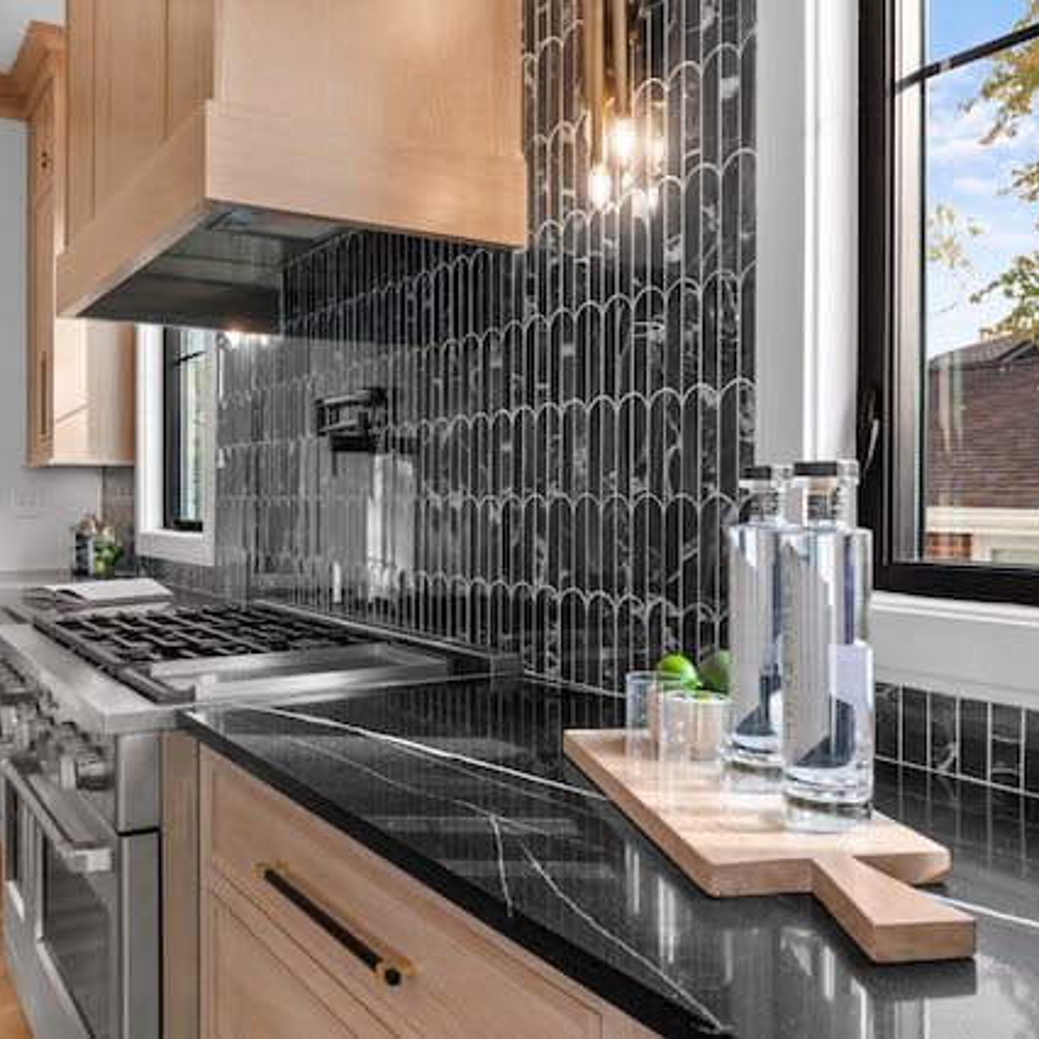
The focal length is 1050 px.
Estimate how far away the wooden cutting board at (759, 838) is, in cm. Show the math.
Endpoints: (562, 752), (974, 921)
True size ≈ 34.4 cm
Apparent size = √((974 − 562)² + (921 − 752)²) = 445 px
Depth = focal length × true size / apparent size = 1050 × 34.4 / 445 = 81.2 cm
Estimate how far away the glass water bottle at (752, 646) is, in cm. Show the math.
Endpoints: (761, 465), (750, 785)
True size ≈ 30.0 cm
Apparent size = √((761 − 750)² + (785 − 465)²) = 320 px
Depth = focal length × true size / apparent size = 1050 × 30.0 / 320 = 98.4 cm
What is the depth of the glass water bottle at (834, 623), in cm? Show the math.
Endpoints: (829, 462), (827, 831)
True size ≈ 30.6 cm
Apparent size = √((829 − 827)² + (831 − 462)²) = 369 px
Depth = focal length × true size / apparent size = 1050 × 30.6 / 369 = 87.1 cm
